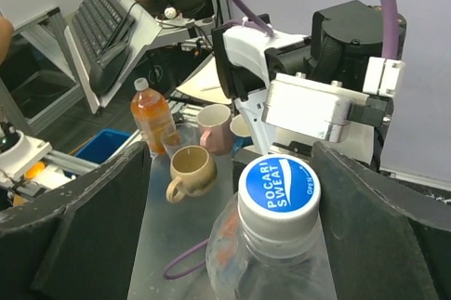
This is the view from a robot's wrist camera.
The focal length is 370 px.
[request] To grasp the white cap at pixel x=278, y=185, what opening width is needed? A rough figure will do.
[reply] Looks like 3 cm.
[request] the bottle at pixel x=150, y=108 vs the white cap at pixel x=278, y=185, which is further away
[reply] That would be the bottle.
[request] Report the point-to-point distance between the white cap at pixel x=278, y=185 and the bottle at pixel x=150, y=108. A rough figure will do.
[reply] That's roughly 78 cm.
